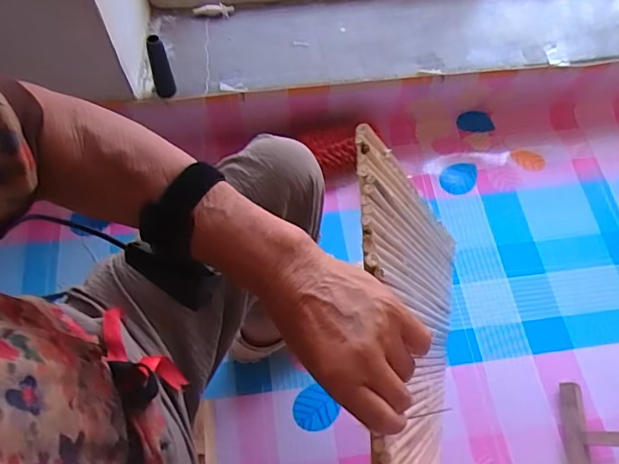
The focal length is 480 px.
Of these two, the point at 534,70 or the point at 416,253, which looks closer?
the point at 416,253

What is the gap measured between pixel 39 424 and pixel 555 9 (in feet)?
3.660

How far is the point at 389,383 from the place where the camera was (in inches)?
11.90

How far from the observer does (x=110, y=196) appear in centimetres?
32.1

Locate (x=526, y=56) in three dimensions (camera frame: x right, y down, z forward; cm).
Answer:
(41.3, -33.4, 92.3)

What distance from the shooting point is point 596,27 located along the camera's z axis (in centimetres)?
95.3

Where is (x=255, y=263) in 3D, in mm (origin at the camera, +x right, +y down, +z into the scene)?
(-35, 20, 316)

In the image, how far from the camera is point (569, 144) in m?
1.041

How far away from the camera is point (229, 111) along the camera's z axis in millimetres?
904

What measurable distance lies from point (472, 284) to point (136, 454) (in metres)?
0.662

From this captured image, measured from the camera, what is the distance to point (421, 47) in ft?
3.068

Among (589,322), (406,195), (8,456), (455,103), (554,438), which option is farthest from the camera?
(455,103)

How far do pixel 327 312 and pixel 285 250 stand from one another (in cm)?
4.9

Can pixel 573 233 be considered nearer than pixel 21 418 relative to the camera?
No

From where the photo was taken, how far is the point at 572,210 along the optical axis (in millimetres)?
939

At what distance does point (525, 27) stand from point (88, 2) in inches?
30.86

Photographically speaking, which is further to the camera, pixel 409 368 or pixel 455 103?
pixel 455 103

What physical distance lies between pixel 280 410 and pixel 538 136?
771 mm

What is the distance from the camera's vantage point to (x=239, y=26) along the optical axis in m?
0.950

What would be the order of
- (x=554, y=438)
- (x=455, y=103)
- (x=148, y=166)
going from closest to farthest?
1. (x=148, y=166)
2. (x=554, y=438)
3. (x=455, y=103)

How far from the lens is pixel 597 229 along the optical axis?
3.037 ft

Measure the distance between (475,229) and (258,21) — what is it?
0.588 metres

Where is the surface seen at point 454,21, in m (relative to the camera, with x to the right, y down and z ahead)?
(0.287, -0.419, 0.961)
